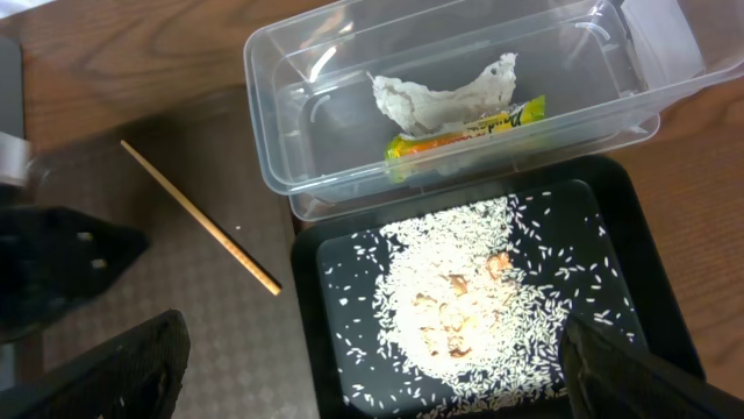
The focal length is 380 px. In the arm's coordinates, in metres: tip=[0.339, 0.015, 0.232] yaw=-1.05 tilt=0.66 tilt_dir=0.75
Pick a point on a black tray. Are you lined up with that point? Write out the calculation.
Black tray: pixel (595, 174)
Where the gripper would land if lowered vertically: (416, 305)
Offset right in the image ≈ 0.150 m
Offset up in the image ≈ 0.108 m
Image right, in the arm's axes = (cos(yaw), sin(yaw)) = (cos(-1.05), sin(-1.05)) = (0.498, -0.867)
Image up, in the arm's axes = (-sin(yaw), cos(yaw)) = (0.867, 0.498)
Move = offset right · image right + offset up · image up = 0.150 · (0.498, -0.867) + 0.108 · (0.867, 0.498) = (0.168, -0.076) m
Target = tip + move = (0.339, 0.015) + (0.168, -0.076) = (0.507, -0.061) m
Distance to move = √(0.168² + (-0.076)²) = 0.184 m
Lined up (within 0.02 m)? 0.184 ≥ 0.02, so no
